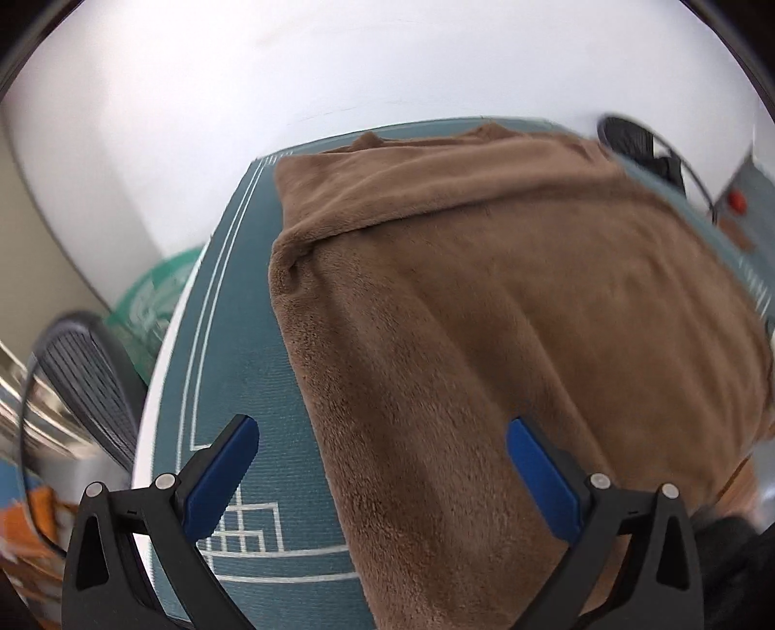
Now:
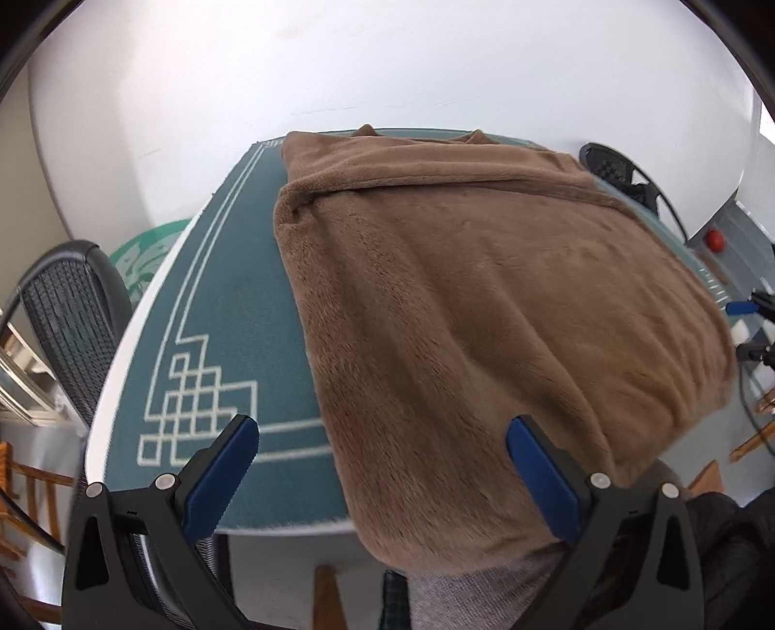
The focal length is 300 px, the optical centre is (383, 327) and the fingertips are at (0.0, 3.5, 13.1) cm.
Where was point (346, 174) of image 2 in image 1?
[346, 214]
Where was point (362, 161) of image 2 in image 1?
[363, 192]
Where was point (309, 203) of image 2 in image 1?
[308, 254]
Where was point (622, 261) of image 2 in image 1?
[667, 284]
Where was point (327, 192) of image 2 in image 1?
[327, 237]
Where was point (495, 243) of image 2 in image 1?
[529, 291]
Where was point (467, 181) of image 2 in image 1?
[489, 198]
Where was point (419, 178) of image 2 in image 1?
[433, 204]
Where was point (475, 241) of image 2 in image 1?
[506, 291]
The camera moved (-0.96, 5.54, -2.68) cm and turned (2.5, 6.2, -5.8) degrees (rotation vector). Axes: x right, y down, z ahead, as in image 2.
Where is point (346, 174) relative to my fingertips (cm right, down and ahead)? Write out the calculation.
In image 1: (346, 214)
Lens distortion: too large to triangulate
Estimated depth ≈ 24.2 cm
Right of the camera ≈ -3.3 cm
Down from the camera ≈ -13.7 cm
From the fingertips = (right, down, depth) − fingertips = (-3.3, -13.7, 24.2) − (0.0, 3.5, 13.1) = (-3.3, -17.2, 11.1) cm
Between the fingers? no
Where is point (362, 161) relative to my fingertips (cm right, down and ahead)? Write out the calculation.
In image 1: (363, 192)
Lens distortion: too large to triangulate
Estimated depth ≈ 25.6 cm
Right of the camera ≈ -2.1 cm
Down from the camera ≈ -16.0 cm
From the fingertips = (right, down, depth) − fingertips = (-2.1, -16.0, 25.6) − (0.0, 3.5, 13.1) = (-2.1, -19.5, 12.5) cm
Between the fingers? no
